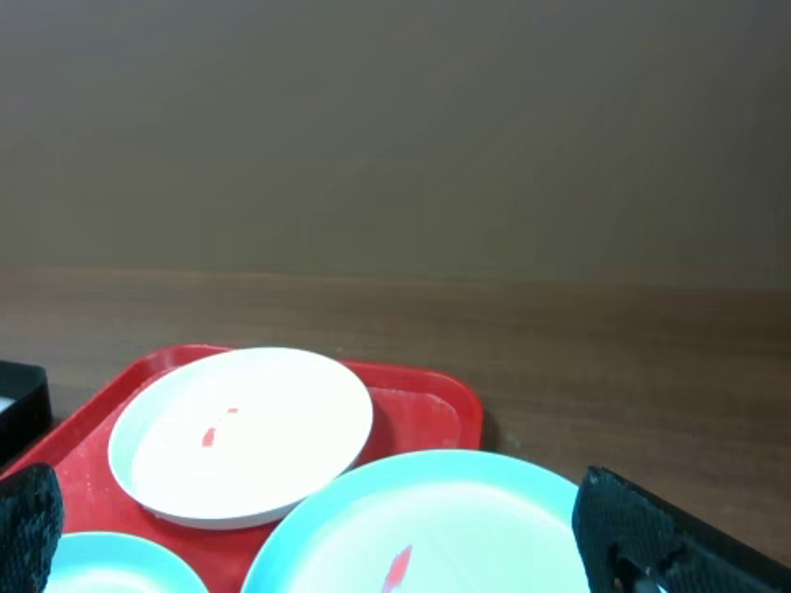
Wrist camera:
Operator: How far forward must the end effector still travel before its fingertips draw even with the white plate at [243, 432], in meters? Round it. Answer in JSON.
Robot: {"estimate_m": 0.24}
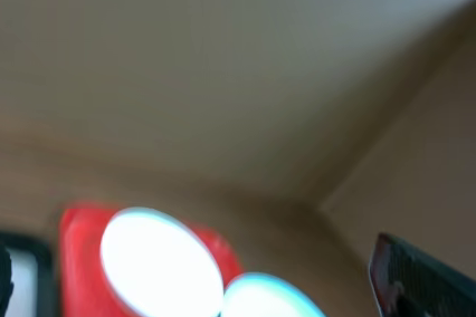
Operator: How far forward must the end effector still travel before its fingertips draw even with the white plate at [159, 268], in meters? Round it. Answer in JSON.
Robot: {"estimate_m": 0.29}
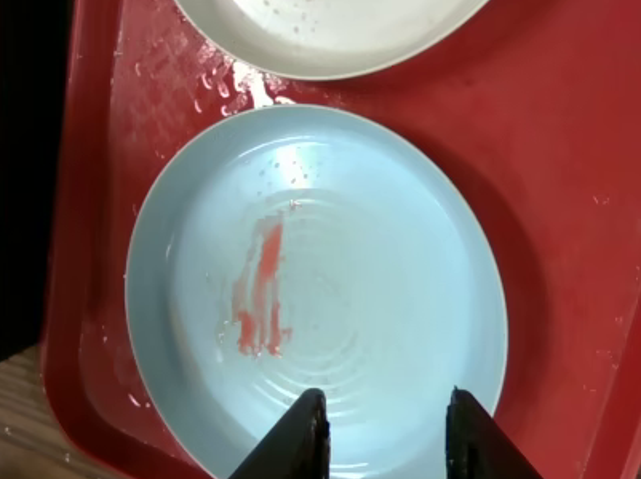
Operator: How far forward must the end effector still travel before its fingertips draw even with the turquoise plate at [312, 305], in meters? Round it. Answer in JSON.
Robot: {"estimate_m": 0.13}
